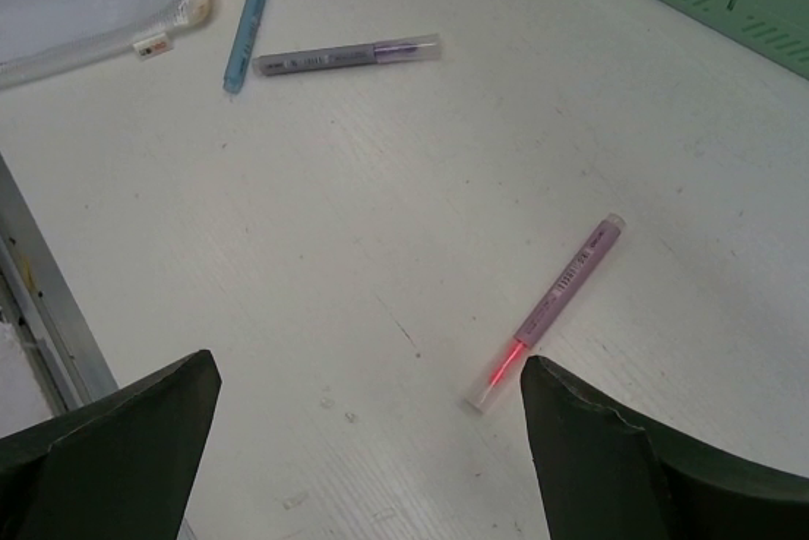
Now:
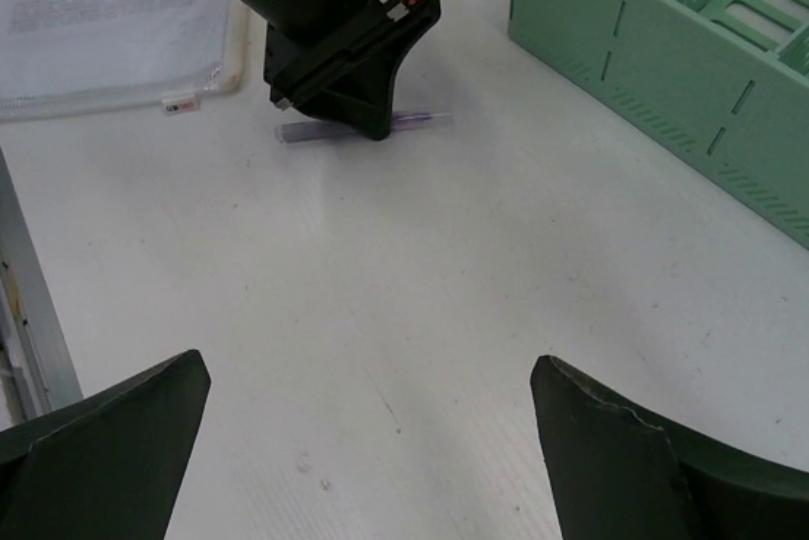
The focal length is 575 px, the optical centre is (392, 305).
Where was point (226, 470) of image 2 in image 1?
[251, 414]
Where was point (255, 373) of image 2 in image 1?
[266, 315]
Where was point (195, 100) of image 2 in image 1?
[167, 39]
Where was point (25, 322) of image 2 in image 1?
[40, 294]
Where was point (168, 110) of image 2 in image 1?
[142, 54]
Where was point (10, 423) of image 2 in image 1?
[41, 393]
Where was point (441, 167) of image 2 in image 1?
[432, 71]
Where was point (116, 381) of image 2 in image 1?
[133, 340]
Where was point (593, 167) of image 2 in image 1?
[599, 46]
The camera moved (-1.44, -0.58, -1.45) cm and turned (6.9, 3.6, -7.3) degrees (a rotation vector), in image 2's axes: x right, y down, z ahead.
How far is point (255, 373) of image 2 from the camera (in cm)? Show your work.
Same point in image 1: (266, 315)
Lens distortion: small
Without the rotation = (266, 315) rotated by (-6.9, -3.6, 7.3) degrees = (222, 366)
Disparity in x = 222 − 255 = -33 px
Pixels from centre = 222 − 392 = -170 px
Depth = (focal length × move right − pixels from centre × move ahead) / disparity = (575 × (-1.44) − (-170) × (-1.45)) / (-33) = (-828 − 246.5) / (-33) = -1074.5 / (-33) = 32.6 cm
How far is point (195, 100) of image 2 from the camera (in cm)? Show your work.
Same point in image 1: (167, 39)
Lens distortion: small
Without the rotation = (167, 39) rotated by (-6.9, -3.6, 7.3) degrees = (168, 86)
Disparity in x = 168 − 195 = -27 px
Pixels from centre = 168 − 392 = -224 px
Depth = (focal length × move right − pixels from centre × move ahead) / disparity = (575 × (-1.44) − (-224) × (-1.45)) / (-27) = (-828 − 324.8) / (-27) = -1152.8 / (-27) = 42.7 cm
